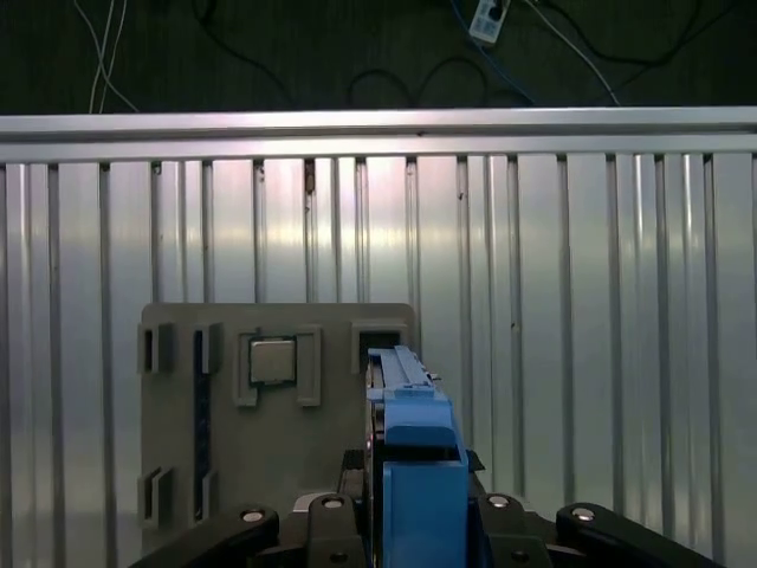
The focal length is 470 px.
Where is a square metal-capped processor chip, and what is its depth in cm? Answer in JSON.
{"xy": [271, 357], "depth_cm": 34.8}
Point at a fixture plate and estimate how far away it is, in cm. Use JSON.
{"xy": [266, 472], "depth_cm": 35.6}
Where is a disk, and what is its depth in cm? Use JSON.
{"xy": [414, 450], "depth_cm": 11.7}
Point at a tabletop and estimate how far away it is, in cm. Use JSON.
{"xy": [593, 296], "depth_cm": 37.0}
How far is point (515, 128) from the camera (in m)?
0.373
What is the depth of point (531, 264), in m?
0.370
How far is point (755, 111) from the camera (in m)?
0.372
